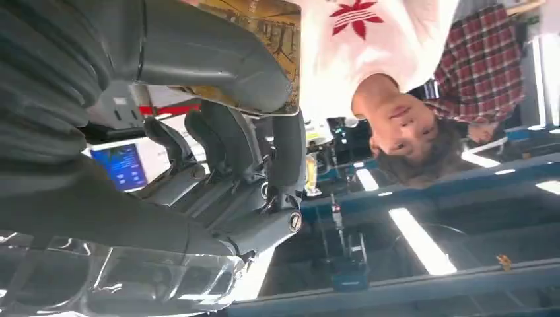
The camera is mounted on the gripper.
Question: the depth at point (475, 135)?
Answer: Point (475, 135) sits 5.5ft from the camera.

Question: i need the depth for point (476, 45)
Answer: The camera sees point (476, 45) at a depth of 5.2ft.

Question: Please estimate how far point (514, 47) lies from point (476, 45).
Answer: The segment joining point (514, 47) and point (476, 45) has a length of 0.6ft.

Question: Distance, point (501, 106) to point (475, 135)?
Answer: Taking depth into account, point (501, 106) and point (475, 135) are 0.7ft apart.

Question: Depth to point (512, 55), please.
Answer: The photo places point (512, 55) at a depth of 5.0ft.

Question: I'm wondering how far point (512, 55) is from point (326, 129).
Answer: Measured in 3D, the distance from point (326, 129) to point (512, 55) is 3.5ft.

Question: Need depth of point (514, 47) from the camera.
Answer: Point (514, 47) is at a depth of 5.0ft.

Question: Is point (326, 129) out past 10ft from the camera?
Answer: No

